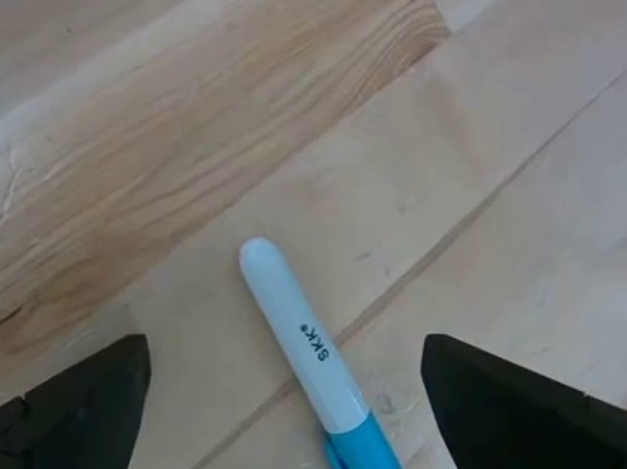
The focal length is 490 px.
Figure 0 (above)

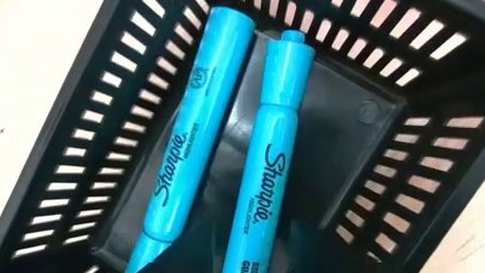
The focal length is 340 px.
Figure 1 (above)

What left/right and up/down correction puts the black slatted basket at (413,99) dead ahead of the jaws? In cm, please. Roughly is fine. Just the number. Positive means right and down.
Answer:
+6, -4
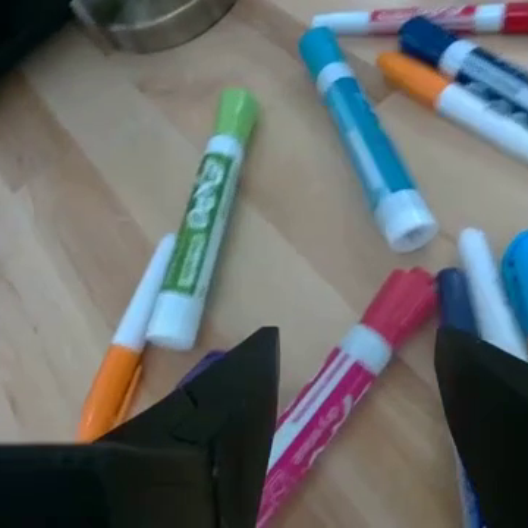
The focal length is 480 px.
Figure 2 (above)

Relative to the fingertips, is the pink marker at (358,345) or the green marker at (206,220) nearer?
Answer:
pink marker
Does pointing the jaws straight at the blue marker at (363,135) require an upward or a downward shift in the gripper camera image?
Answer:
up
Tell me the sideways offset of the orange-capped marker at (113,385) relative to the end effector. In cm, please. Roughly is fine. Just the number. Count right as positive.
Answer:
-9
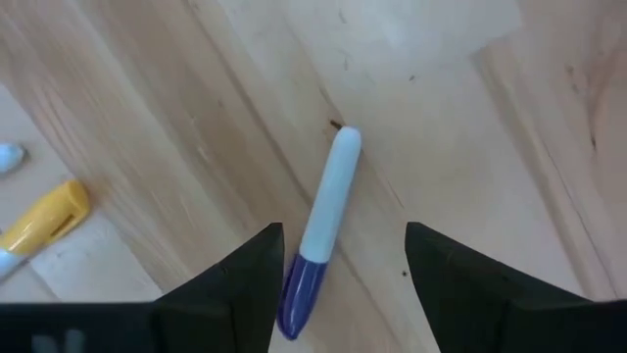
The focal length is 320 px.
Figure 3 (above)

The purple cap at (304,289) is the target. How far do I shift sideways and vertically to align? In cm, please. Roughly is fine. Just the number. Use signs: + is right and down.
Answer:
-1, +3
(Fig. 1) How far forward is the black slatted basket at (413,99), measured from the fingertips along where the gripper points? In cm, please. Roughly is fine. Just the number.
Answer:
4
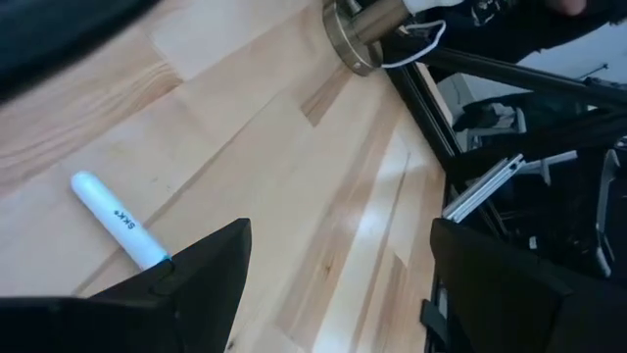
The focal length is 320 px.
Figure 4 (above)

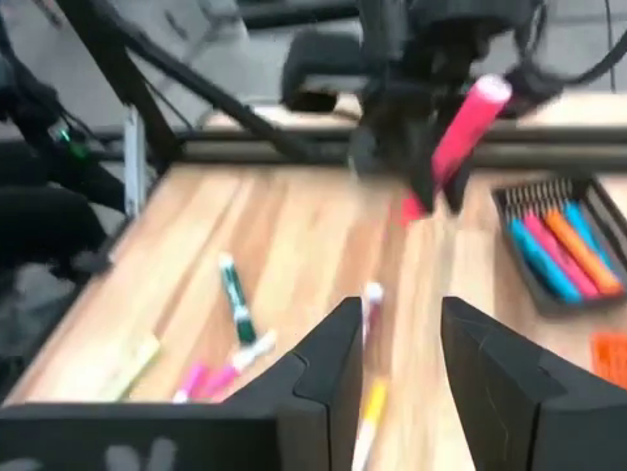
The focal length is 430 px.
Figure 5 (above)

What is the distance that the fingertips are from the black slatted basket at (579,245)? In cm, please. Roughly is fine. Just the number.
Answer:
38
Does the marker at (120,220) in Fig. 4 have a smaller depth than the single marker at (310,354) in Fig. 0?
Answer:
nope
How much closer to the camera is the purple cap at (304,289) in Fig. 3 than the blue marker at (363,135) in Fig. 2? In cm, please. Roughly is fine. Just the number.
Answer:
6
